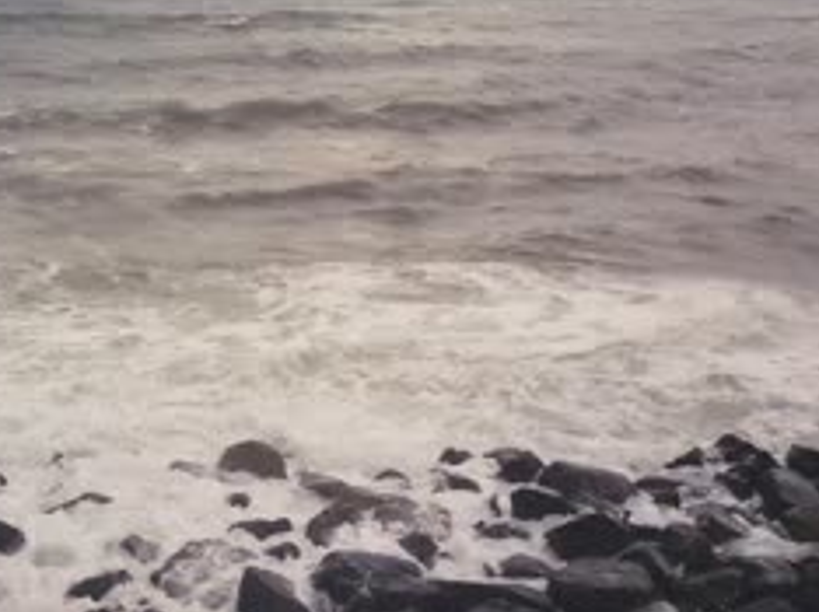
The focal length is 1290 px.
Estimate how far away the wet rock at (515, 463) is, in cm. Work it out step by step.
Opposite edges: (486, 457), (540, 457)
Real span ≈ 35.4 cm
Span in pixels = 540 - 486 = 54 px
Distance from the camera = focal length · real span / span in pixels = 1290 · 35.4 / 54 = 845.7 cm
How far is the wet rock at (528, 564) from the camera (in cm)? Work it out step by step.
Opposite edges: (497, 566), (551, 566)
Real span ≈ 29.6 cm
Span in pixels = 551 - 497 = 54 px
Distance from the camera = focal length · real span / span in pixels = 1290 · 29.6 / 54 = 707.1 cm
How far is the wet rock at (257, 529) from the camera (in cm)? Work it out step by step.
Opposite edges: (229, 530), (294, 528)
Real span ≈ 37.7 cm
Span in pixels = √((294 - 229)² + (530 - 528)²) = 65 px
Distance from the camera = focal length · real span / span in pixels = 1290 · 37.7 / 65 = 748.2 cm
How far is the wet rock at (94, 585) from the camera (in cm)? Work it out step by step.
Opposite edges: (68, 597), (129, 573)
Real span ≈ 35.1 cm
Span in pixels = √((129 - 68)² + (597 - 573)²) = 66 px
Distance from the camera = focal length · real span / span in pixels = 1290 · 35.1 / 66 = 686.0 cm
